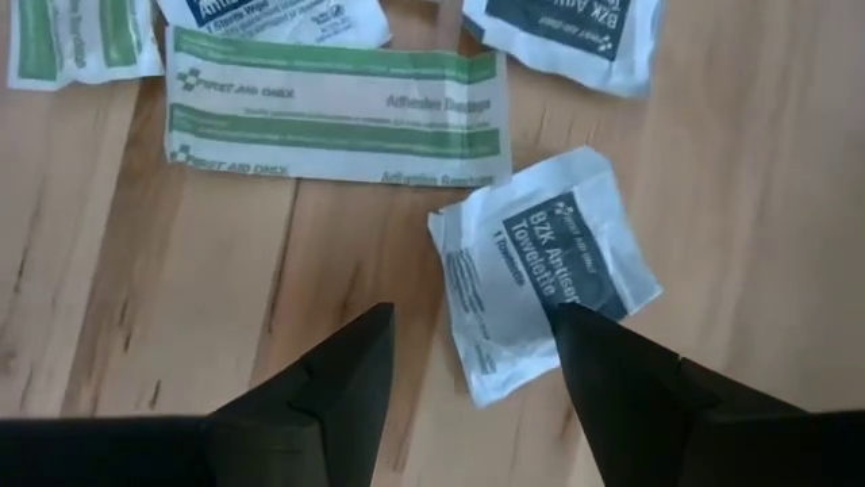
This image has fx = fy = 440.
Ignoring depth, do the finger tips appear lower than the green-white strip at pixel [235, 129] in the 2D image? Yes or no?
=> Yes.
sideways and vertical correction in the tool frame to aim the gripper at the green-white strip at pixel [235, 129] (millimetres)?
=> You'd move 62 mm to the left and 44 mm up.
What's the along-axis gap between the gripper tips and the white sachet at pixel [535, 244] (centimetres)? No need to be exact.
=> 1 cm along the approach axis.
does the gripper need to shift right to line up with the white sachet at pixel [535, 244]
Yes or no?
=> yes
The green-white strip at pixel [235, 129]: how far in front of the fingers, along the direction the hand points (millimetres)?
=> 17 mm or so.
